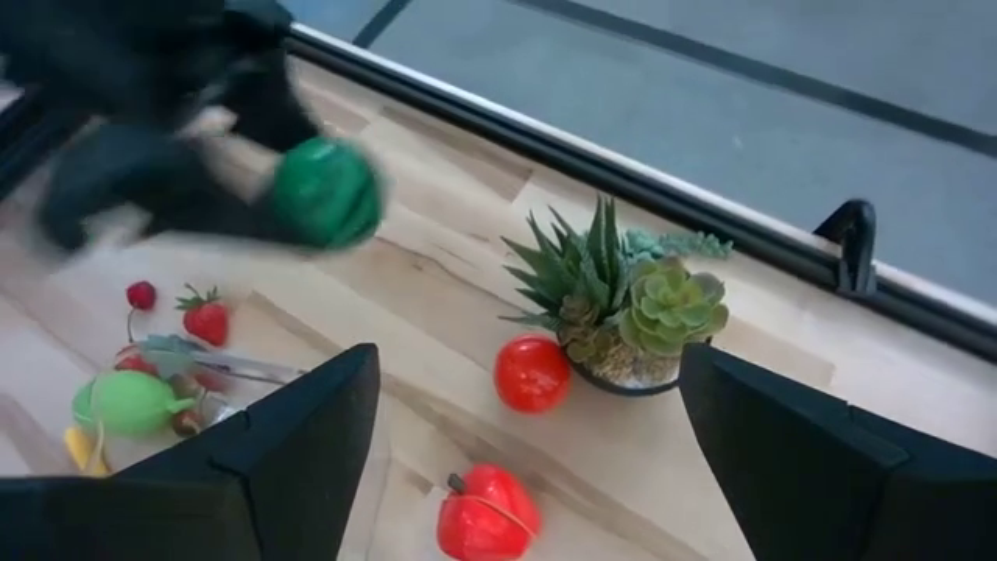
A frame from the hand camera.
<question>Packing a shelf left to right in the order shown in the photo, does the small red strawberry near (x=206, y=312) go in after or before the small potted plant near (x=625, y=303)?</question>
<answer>before</answer>
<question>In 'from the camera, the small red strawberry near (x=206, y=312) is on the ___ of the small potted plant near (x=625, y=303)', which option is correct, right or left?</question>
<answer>left</answer>
